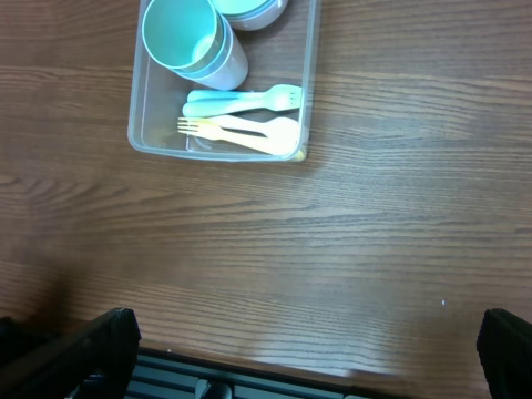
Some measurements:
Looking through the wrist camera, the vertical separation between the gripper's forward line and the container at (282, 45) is 6 centimetres up.
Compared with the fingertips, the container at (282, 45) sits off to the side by 3 centimetres left.
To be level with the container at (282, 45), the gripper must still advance 41 centimetres.
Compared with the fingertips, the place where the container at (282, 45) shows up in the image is higher.
